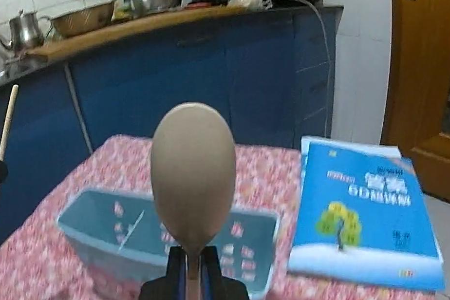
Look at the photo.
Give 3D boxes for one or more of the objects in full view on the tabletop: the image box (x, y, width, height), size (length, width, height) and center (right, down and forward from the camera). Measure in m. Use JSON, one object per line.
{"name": "blue book", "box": [288, 143, 156, 148], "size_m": [0.265, 0.196, 0.015], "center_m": [0.201, 0.069, 0.379]}

